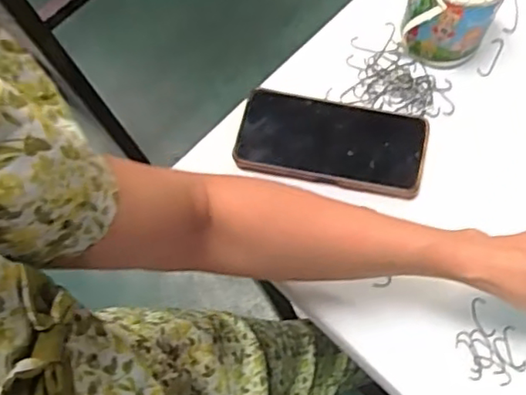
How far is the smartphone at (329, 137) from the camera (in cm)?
53.7
